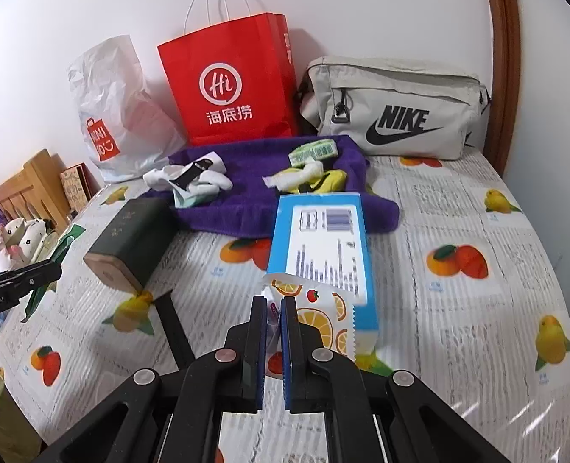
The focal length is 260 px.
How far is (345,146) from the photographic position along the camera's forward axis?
1.351ft

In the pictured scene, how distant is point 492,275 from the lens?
0.753ft

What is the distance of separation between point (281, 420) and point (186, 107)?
1.764 feet

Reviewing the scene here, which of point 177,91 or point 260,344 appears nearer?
point 260,344

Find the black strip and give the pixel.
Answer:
(174, 330)

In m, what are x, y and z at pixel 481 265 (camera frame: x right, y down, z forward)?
(0.233, 0.038, 0.244)

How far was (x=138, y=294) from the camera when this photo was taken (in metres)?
0.285

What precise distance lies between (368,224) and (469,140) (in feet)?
1.552

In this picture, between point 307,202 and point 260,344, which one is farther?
point 307,202

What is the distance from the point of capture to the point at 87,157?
2.335 feet

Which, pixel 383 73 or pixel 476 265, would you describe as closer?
pixel 476 265

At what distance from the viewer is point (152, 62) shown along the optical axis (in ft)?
1.607

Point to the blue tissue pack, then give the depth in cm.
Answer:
[322, 241], 22.9 cm

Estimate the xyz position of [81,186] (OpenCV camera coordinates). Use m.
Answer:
(-0.744, -0.171, 0.736)

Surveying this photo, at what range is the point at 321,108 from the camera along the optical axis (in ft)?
1.447

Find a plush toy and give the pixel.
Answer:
[14, 232]

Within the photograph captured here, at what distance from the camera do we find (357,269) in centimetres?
20.3

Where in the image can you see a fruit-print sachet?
(322,322)

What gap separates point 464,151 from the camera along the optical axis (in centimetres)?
44.3

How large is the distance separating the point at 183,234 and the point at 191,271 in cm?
7.7

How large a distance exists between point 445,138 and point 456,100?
0.256 feet
